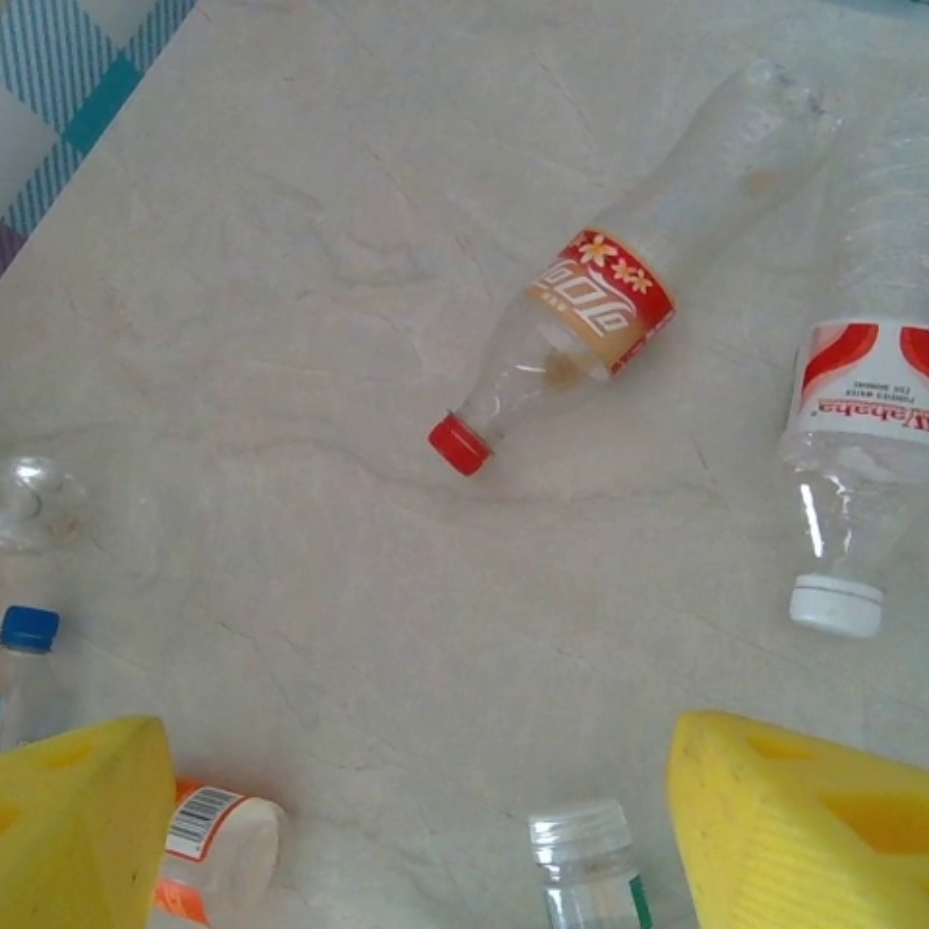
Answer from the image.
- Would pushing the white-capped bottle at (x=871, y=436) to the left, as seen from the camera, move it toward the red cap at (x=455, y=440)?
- Yes
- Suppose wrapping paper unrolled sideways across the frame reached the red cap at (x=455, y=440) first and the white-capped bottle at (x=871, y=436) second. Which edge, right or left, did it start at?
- Left
